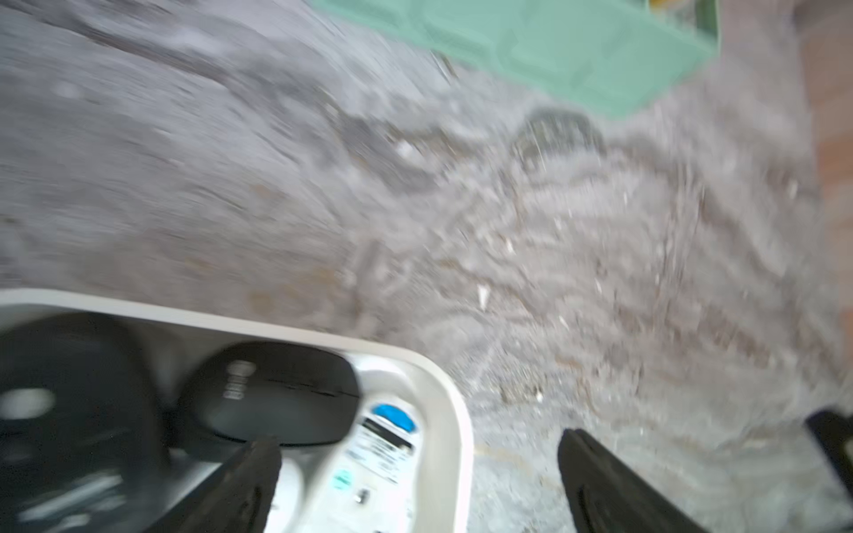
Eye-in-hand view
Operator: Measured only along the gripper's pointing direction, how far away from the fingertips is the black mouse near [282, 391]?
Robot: 2.0 in
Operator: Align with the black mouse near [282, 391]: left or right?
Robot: Left
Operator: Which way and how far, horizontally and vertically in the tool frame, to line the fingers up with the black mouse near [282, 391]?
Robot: Left 2.8 in, then down 1.3 in
